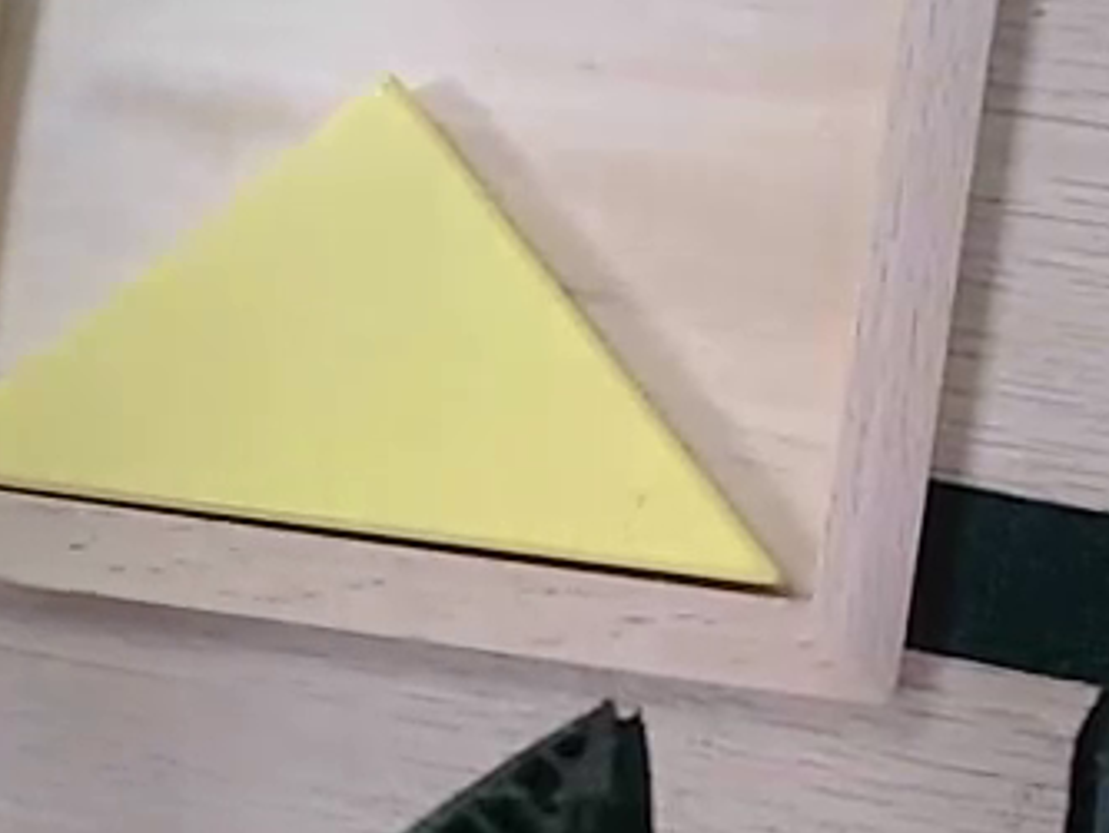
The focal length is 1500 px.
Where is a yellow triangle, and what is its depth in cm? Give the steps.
Position in the image: (350, 356)
Edges: (342, 528), (400, 87)
Size in pixels = √((400 − 342)² + (528 − 87)²) = 445 px
Physical size ≈ 4.7 cm
Depth = focal length × physical size / size in pixels = 1500 × 4.7 / 445 = 15.8 cm
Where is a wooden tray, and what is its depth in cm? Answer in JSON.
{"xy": [688, 8], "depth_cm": 16.7}
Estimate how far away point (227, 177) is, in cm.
17.0
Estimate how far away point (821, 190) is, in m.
0.166
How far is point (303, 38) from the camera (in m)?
0.169
